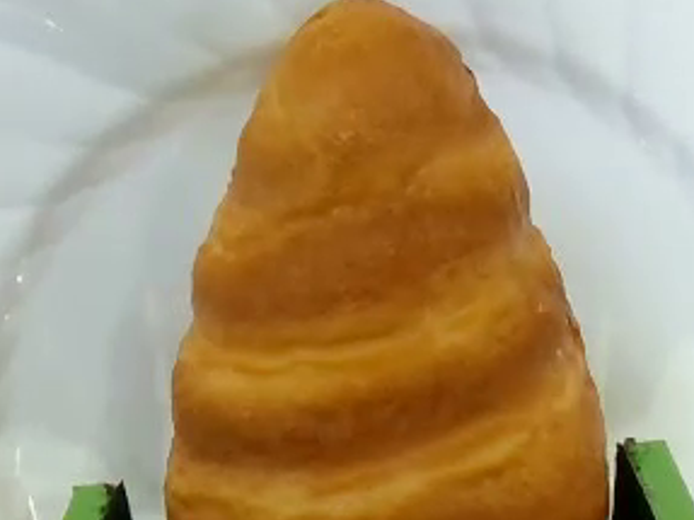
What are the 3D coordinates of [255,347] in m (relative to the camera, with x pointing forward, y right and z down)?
(0.117, -0.012, 0.012)

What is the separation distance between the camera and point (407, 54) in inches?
4.45

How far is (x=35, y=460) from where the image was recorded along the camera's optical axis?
14.7 cm

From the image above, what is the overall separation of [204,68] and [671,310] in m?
0.090

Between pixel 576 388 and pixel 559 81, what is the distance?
4.8 centimetres

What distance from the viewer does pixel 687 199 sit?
142mm

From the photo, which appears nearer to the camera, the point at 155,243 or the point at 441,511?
the point at 441,511

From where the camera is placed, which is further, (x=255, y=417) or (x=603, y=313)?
(x=603, y=313)

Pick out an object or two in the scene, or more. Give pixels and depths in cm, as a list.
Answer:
- bread [368, 276]: 11.3 cm

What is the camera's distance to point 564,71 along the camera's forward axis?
133mm

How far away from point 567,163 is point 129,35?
0.072 m

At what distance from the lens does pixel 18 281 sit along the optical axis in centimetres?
13.5

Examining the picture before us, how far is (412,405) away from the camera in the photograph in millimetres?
113

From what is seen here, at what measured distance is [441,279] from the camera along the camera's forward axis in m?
0.113

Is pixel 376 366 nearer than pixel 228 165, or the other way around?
pixel 376 366

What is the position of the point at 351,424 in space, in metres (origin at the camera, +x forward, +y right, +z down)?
(0.113, 0.001, 0.021)

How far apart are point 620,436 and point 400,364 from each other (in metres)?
0.065

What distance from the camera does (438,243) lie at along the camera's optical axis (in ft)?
0.370
